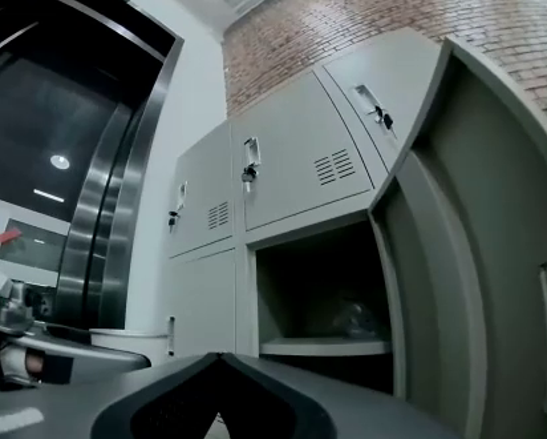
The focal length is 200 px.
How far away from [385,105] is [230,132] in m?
0.43

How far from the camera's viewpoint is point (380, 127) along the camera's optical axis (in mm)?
373

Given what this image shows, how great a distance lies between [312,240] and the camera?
1.360 feet

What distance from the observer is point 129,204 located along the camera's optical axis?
0.52 m

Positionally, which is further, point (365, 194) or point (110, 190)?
point (110, 190)

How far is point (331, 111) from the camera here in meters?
0.45

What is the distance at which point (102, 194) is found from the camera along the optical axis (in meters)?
0.61

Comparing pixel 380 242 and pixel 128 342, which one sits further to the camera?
pixel 380 242

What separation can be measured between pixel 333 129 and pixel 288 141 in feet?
0.34

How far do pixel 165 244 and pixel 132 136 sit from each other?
1.557 ft

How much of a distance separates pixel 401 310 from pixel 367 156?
0.26 meters

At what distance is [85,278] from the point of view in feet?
1.50

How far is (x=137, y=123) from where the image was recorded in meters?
0.70

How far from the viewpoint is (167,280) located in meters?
0.51

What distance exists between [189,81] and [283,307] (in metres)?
1.42

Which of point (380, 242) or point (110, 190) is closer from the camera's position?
point (380, 242)

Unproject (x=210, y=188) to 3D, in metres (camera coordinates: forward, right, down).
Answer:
(0.560, -0.177, -0.094)

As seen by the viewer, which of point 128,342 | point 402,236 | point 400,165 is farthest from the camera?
point 402,236

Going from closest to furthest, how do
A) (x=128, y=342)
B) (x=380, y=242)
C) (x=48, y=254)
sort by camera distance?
(x=128, y=342), (x=380, y=242), (x=48, y=254)

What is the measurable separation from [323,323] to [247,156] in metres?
0.55

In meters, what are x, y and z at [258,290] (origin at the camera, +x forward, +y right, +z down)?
(0.428, -0.030, 0.157)

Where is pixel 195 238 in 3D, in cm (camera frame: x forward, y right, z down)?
(50.9, -20.7, 4.8)

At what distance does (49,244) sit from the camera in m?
0.39
